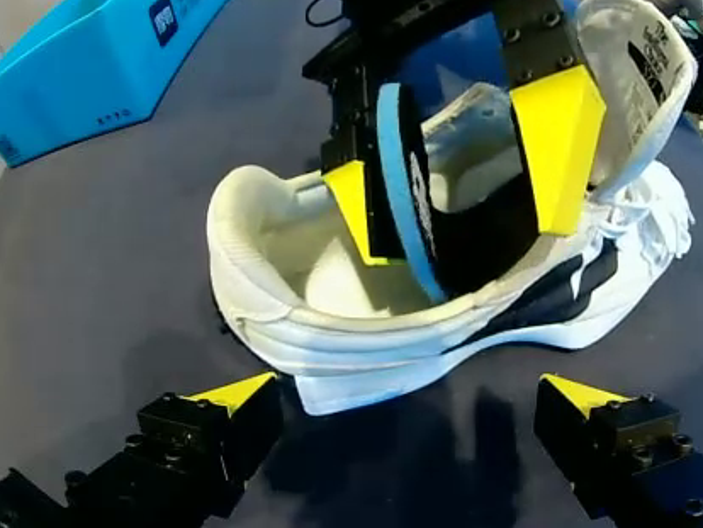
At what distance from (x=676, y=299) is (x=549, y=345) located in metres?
0.123

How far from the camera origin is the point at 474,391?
18.0 centimetres

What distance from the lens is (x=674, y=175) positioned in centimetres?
23.4

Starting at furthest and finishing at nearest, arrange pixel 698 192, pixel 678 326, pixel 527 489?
pixel 698 192, pixel 678 326, pixel 527 489

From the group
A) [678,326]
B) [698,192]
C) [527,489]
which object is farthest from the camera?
[698,192]

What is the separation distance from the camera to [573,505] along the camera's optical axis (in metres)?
0.140

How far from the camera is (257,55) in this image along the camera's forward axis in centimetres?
35.3

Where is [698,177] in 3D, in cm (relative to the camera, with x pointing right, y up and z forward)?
(35.4, 8.7, 23.2)

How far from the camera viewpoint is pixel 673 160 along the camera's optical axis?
24.3 cm

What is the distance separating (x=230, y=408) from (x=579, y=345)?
18.8cm

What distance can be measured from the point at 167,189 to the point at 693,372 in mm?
429

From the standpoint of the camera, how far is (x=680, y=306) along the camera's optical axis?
7.11 inches

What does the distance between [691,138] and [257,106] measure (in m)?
0.488

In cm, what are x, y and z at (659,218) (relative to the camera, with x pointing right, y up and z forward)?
(16.7, 2.3, 14.2)

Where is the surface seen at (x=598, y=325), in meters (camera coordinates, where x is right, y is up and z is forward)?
(0.139, -0.038, 0.168)

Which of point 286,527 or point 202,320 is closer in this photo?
point 286,527

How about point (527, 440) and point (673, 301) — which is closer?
point (527, 440)

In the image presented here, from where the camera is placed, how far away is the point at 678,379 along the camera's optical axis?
0.518 ft

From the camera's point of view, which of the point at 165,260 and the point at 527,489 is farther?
the point at 165,260

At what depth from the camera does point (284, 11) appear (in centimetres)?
41.3

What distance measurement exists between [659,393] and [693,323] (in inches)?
2.72

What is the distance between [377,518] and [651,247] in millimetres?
212

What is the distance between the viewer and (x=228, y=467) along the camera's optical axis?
72 millimetres
